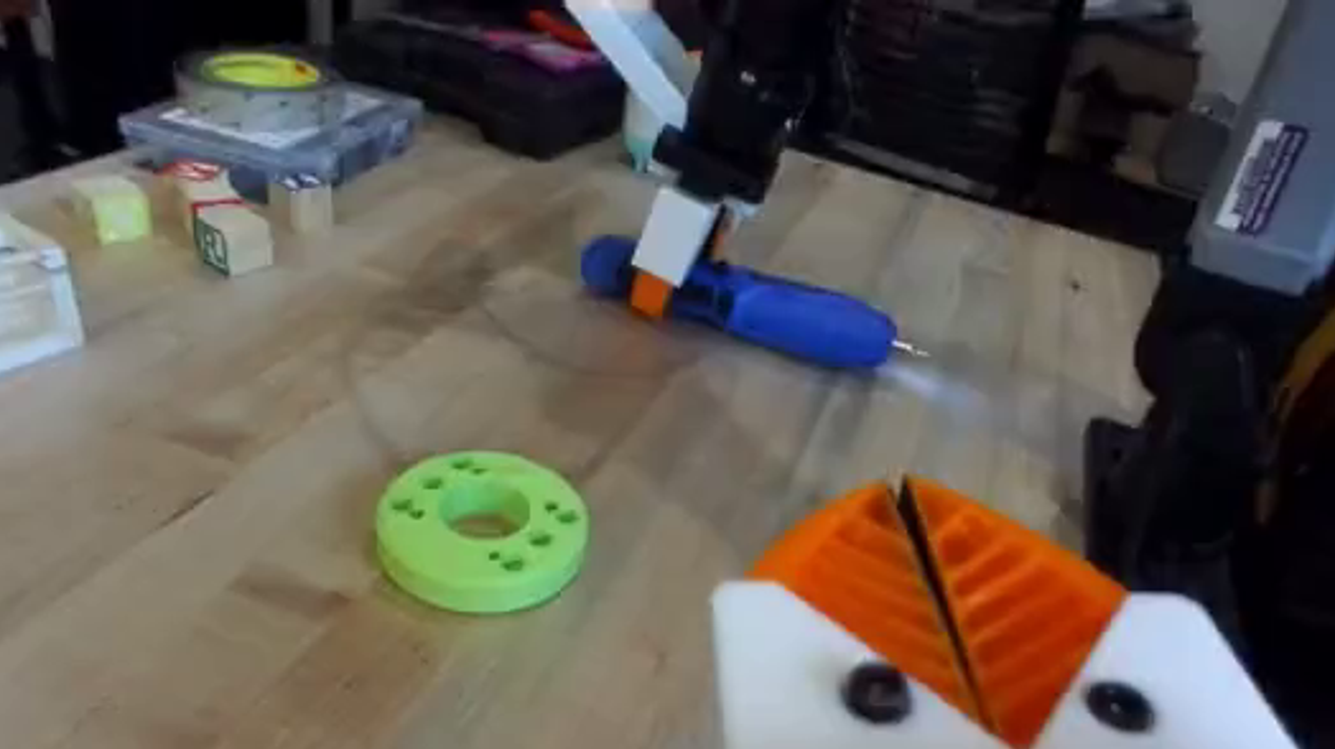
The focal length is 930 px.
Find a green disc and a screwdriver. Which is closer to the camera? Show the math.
Green disc: pixel (482, 513), depth ≈ 41.6 cm
Screwdriver: pixel (811, 322), depth ≈ 57.2 cm
Comparison: 41.6 < 57.2
Answer: green disc
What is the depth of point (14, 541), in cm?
36.2
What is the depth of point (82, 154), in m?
2.42
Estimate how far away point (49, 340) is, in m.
0.46
